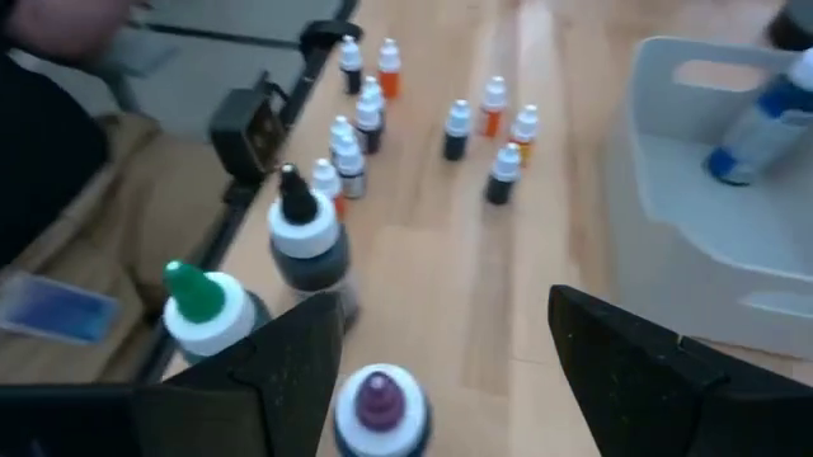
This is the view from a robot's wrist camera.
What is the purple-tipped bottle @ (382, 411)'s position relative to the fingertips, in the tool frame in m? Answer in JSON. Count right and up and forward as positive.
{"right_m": -0.018, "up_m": -0.030, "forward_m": -0.007}
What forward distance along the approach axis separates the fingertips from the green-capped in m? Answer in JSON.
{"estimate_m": 0.021}
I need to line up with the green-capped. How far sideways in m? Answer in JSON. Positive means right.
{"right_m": -0.078}
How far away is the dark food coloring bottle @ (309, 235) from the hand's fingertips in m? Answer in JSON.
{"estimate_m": 0.077}
